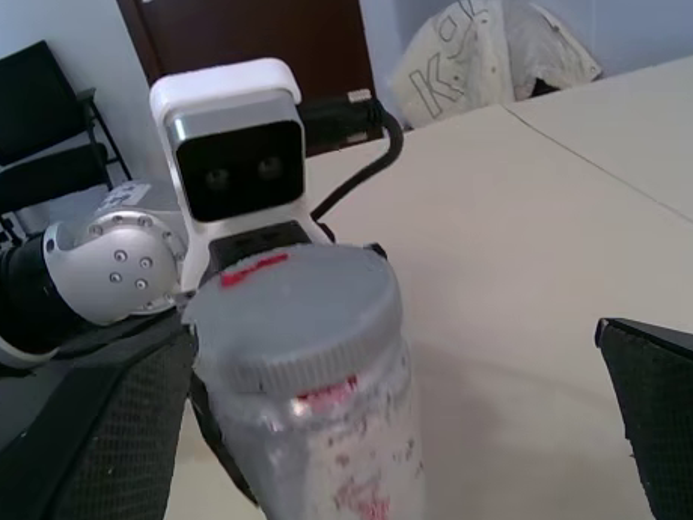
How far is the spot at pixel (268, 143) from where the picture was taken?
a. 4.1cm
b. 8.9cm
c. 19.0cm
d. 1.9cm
c.
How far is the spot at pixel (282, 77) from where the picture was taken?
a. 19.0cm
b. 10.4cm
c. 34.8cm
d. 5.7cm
a.
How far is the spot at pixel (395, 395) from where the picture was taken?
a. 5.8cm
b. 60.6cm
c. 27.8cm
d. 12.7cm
d.
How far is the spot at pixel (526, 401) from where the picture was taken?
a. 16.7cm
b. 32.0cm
b.
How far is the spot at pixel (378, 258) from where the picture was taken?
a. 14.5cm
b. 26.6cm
a.
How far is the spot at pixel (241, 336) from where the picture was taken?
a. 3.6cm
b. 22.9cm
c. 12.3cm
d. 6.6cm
c.
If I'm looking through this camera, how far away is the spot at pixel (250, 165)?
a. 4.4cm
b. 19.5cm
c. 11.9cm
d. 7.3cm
b.
